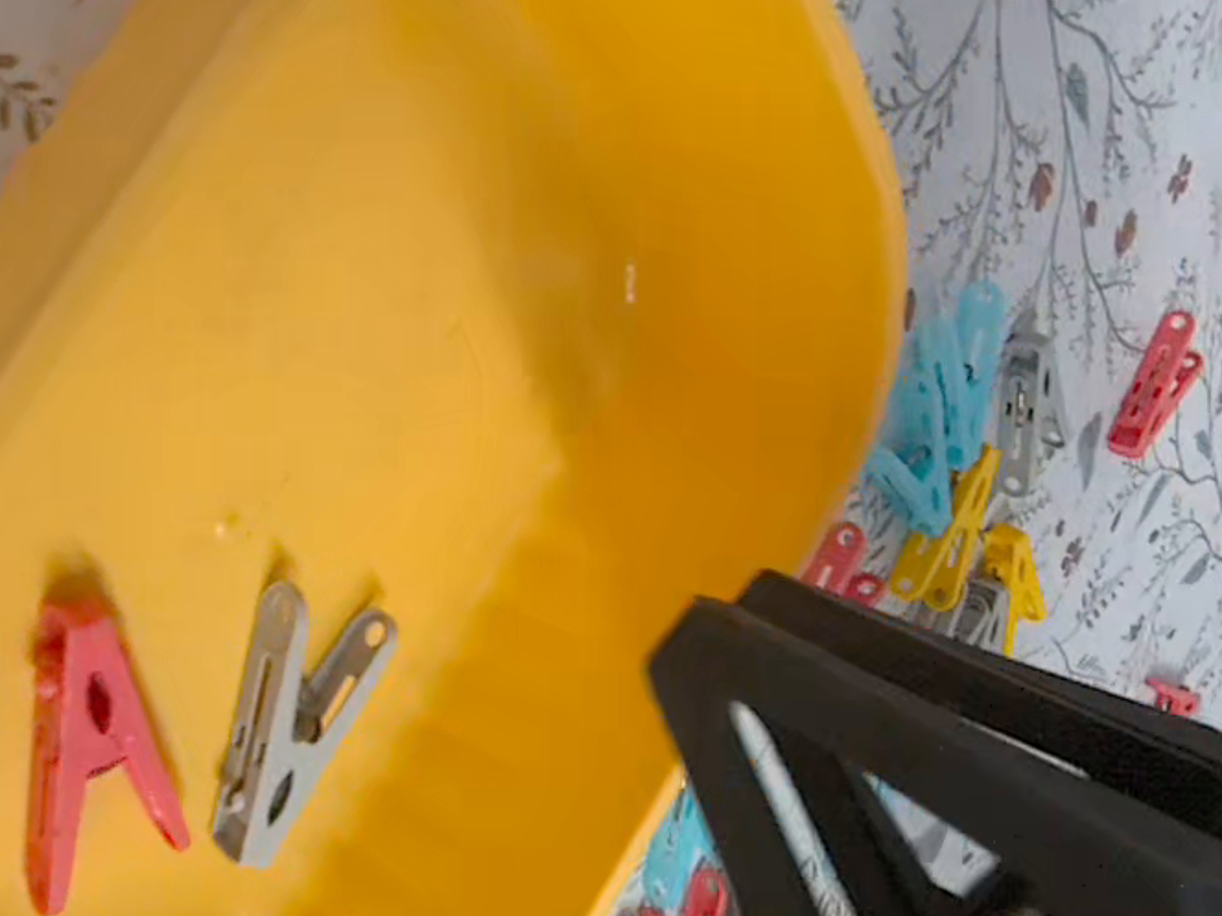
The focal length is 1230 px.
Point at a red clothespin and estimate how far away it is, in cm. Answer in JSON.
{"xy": [1176, 365], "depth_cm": 50.3}
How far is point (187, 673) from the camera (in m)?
0.24
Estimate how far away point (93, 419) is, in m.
0.21
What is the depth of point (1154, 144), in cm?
44.6
